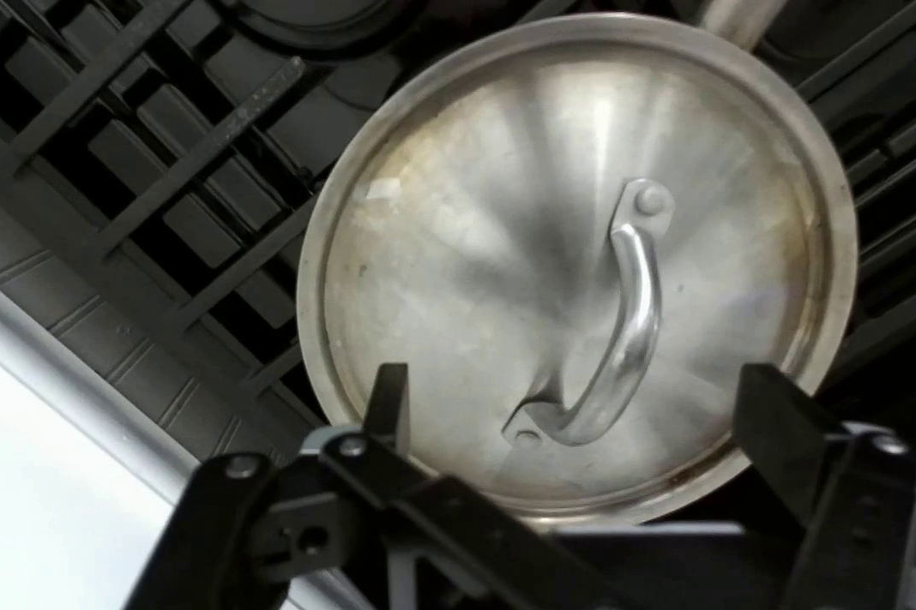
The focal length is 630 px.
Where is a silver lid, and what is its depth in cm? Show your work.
Pixel: (453, 275)
Opposite edges: (351, 141), (821, 380)
Size in the image = √((821 - 351)² + (380 - 141)²) = 527 px
Actual size ≈ 18.7 cm
Distance from the camera = focal length × actual size / size in the image = 630 × 18.7 / 527 = 22.4 cm
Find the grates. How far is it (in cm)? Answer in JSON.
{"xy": [199, 158], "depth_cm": 28.4}
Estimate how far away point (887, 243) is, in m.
0.331
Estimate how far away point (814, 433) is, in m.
0.126
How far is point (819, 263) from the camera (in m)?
0.219
